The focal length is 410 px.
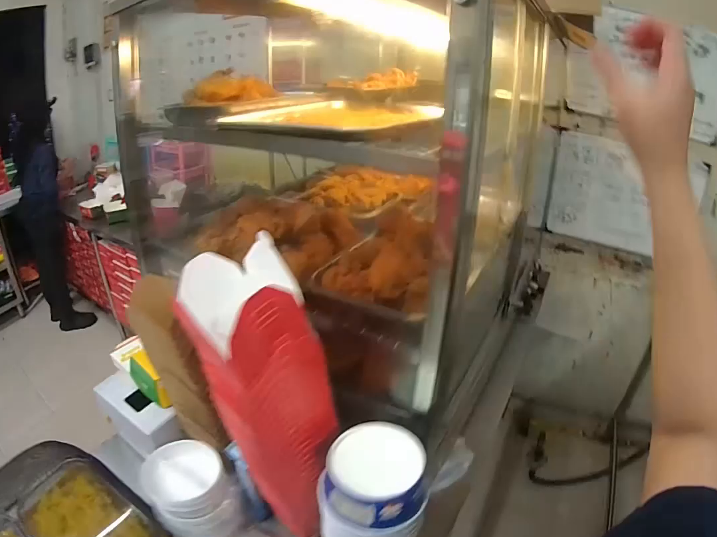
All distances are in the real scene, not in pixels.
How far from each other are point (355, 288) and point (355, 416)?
0.219 meters

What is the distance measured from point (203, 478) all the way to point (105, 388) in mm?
318

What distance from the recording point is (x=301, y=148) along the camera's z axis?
47.3 cm

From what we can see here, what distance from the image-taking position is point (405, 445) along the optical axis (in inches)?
16.75

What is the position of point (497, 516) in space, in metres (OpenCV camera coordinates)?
(0.514, 0.946, 1.281)

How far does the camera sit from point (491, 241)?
2.020ft

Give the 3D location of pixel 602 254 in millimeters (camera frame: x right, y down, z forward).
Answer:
(909, -42, 1338)

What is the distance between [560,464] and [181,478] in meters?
1.524

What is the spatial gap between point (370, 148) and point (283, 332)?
0.198 meters

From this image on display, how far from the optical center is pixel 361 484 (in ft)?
1.270

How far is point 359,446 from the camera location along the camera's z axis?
42.1 cm

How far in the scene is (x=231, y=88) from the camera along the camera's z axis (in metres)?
0.585

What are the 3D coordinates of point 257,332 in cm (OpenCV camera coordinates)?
(-8.6, 5.5, 34.1)

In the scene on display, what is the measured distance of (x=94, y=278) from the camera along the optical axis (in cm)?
203.4

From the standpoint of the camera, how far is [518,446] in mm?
1543

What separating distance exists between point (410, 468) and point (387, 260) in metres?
0.257

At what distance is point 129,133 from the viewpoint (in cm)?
59.1
